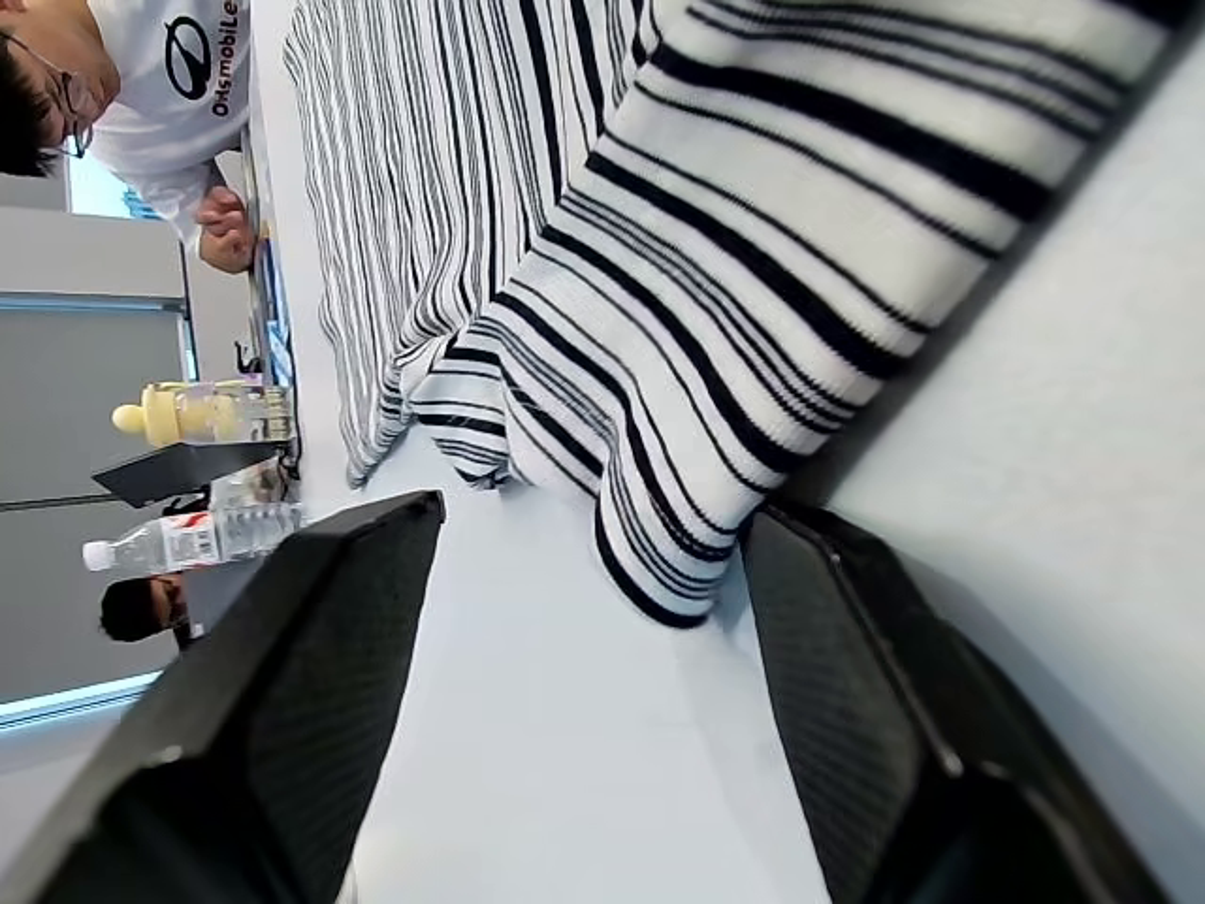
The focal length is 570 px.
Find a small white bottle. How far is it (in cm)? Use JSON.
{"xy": [170, 545], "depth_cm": 66.5}
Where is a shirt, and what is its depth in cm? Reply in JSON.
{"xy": [177, 51], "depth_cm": 87.6}
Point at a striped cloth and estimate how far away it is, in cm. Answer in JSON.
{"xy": [637, 240], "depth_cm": 9.9}
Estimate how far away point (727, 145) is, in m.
0.083
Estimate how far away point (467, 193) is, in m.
0.177
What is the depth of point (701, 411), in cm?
8.9
